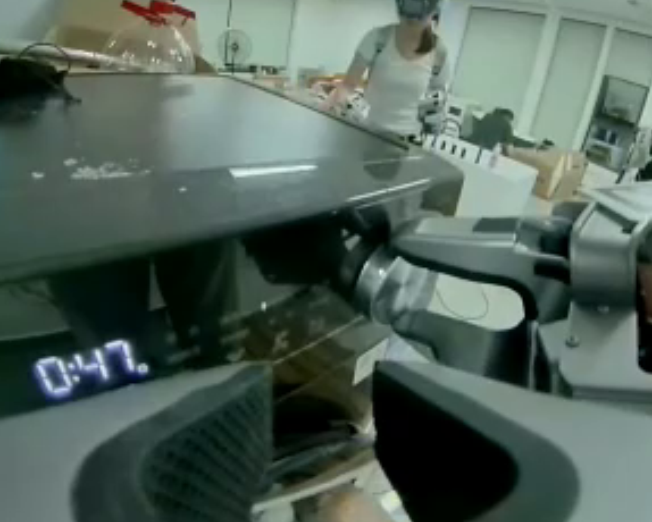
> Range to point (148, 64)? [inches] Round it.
Approximately 27 inches.
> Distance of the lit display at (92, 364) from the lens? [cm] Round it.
I'd estimate 13 centimetres.
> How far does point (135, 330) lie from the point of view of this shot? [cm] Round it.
Looks like 13 centimetres.
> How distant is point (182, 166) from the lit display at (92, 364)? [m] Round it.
Roughly 0.11 metres.
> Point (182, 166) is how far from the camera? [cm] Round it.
Approximately 18 centimetres.
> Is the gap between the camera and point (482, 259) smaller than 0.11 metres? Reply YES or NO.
NO
